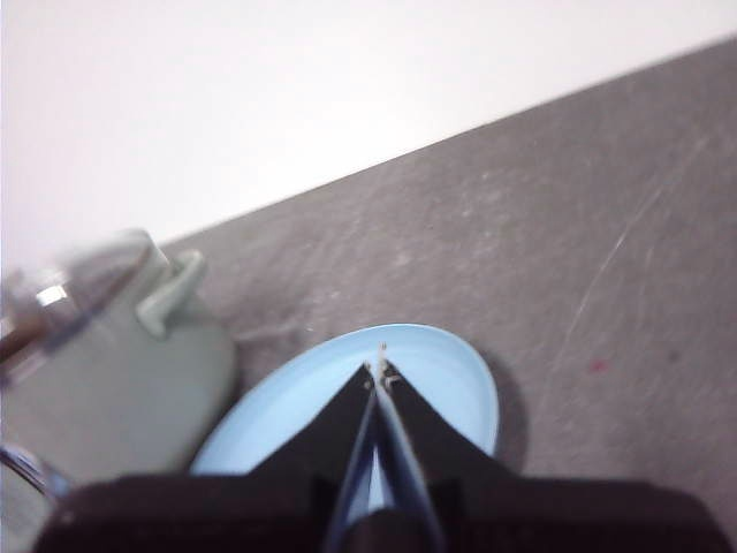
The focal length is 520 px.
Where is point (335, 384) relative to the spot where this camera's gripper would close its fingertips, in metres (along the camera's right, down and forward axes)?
(-0.030, 0.052, 0.235)

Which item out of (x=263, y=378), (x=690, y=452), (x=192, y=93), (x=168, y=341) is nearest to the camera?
(x=690, y=452)

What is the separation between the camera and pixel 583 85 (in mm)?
695

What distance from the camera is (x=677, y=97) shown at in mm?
533

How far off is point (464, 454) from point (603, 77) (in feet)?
2.365

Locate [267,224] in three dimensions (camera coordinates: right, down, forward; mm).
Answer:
(-168, -78, 790)

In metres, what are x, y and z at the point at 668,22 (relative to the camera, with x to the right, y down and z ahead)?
(0.354, -0.308, 0.633)

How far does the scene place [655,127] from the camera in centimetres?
50.0

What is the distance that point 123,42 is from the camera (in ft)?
2.590

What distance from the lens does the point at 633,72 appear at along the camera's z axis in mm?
653

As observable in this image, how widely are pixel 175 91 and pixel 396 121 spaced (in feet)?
1.157

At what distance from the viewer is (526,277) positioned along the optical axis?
0.388 meters

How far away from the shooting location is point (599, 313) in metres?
0.323

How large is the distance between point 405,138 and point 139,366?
1.850 feet

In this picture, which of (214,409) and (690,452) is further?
(214,409)

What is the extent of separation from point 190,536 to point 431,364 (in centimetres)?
29.2

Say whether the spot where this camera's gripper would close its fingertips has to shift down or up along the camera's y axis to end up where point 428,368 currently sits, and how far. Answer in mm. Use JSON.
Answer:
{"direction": "down", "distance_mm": 35}

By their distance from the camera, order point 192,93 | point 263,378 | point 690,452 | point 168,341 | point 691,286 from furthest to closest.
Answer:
point 192,93
point 263,378
point 168,341
point 691,286
point 690,452

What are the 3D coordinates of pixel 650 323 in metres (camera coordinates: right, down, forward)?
(0.156, 0.028, 0.299)

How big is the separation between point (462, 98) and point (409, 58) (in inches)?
3.65

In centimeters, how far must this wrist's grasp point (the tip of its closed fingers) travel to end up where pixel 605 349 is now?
20.9

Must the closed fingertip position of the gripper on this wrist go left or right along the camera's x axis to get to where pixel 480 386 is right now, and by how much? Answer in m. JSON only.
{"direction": "right", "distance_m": 0.059}

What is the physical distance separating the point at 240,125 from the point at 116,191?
0.290 m

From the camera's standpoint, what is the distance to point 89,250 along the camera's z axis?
458 millimetres

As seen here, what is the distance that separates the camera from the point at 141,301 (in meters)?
0.337

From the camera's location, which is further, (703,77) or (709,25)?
(709,25)

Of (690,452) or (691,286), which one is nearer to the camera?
(690,452)
